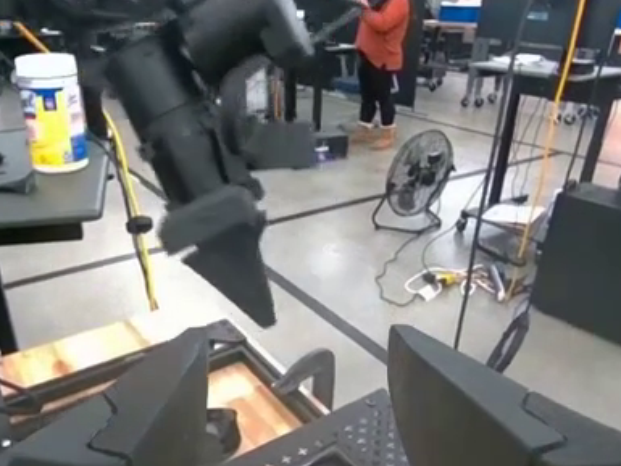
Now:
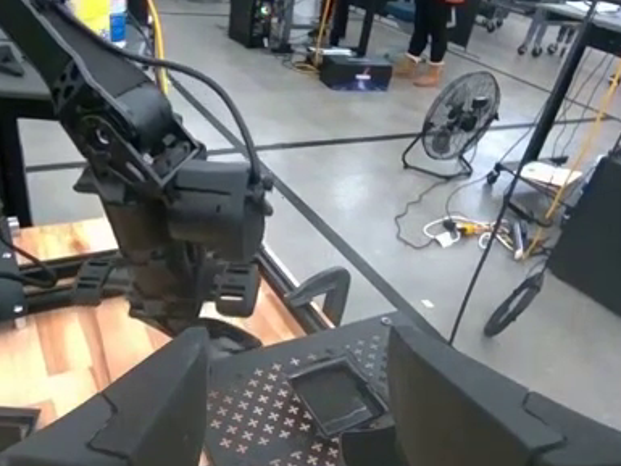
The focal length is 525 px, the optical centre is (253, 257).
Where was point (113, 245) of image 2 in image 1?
[97, 360]
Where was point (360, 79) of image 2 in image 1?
[319, 152]
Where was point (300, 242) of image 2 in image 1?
[287, 317]
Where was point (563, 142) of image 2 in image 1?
[520, 182]
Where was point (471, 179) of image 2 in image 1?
[442, 230]
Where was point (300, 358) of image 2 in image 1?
[292, 455]
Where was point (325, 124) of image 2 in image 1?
[292, 199]
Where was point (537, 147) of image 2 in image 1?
[497, 191]
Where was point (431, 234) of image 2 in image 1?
[413, 290]
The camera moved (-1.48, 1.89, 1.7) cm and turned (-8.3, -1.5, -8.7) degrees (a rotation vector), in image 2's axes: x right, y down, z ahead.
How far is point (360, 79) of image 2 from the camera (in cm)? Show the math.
In image 1: (319, 152)
Lens distortion: small
With the camera's turn undone = (319, 152) rotated by (8.3, 1.5, 8.7) degrees = (358, 83)
Shift in y = 83 - 79 = 4 px, too small to triangulate
Depth by eye ~ 431.7 cm
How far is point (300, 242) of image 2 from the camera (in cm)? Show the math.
In image 1: (287, 317)
Lens distortion: small
With the camera's turn undone = (287, 317) rotated by (8.3, 1.5, 8.7) degrees = (297, 246)
Shift in y = 246 - 242 = 4 px, too small to triangulate
Depth by eye ~ 234.5 cm
